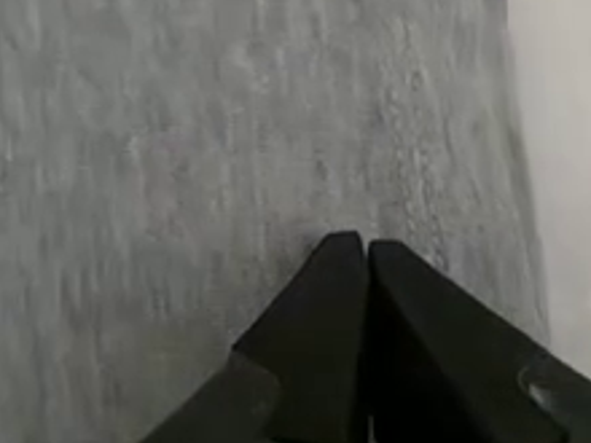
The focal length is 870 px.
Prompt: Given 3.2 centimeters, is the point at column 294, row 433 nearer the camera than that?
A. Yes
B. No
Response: B.

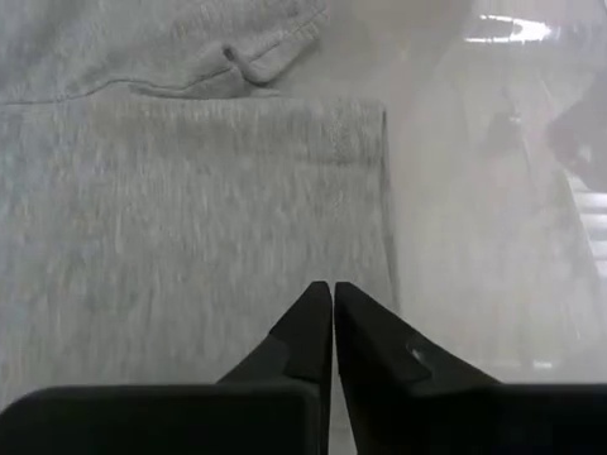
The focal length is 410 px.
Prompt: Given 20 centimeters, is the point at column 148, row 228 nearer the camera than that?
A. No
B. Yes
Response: B.

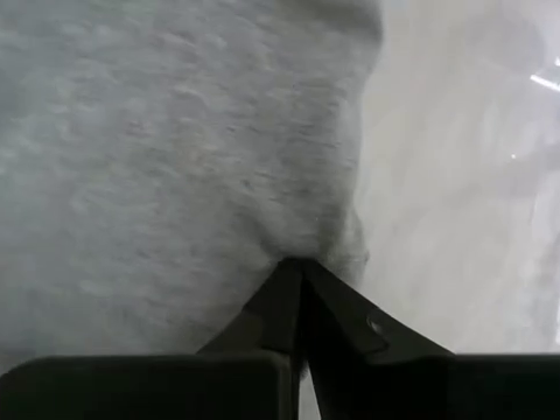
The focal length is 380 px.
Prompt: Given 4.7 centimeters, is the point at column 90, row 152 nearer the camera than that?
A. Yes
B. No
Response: B.

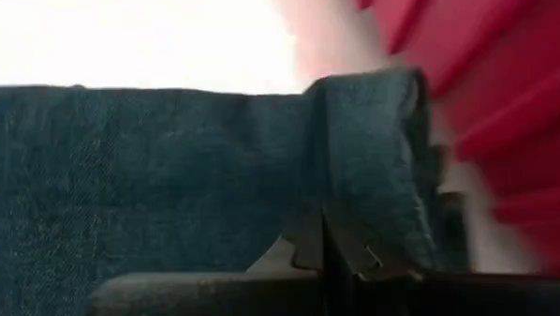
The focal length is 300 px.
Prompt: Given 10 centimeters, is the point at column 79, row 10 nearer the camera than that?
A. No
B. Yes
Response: A.

